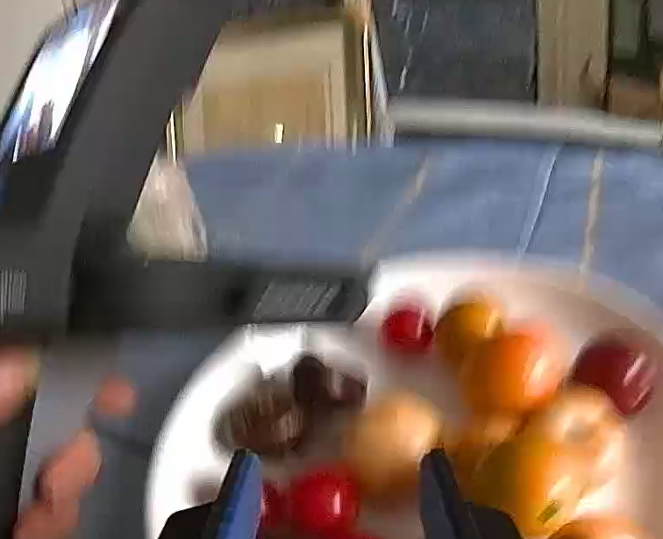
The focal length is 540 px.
Can you tell how far point (317, 13) is from the camera (mm)? Leave out the unit.
Answer:
1239
So how far away from us is point (488, 304) in this picture (mm)? Leave out the unit.
Answer:
260
Please compare point (371, 33) and point (569, 322) and say which is nearer to the camera.
Answer:
point (569, 322)
Report the point-to-point distance between point (317, 13) and point (505, 39). Use mm. Leave out the unit.
Answer:
458
So how far away from us is point (317, 55) in this picture (mm)? Leave out the unit.
Answer:
1236
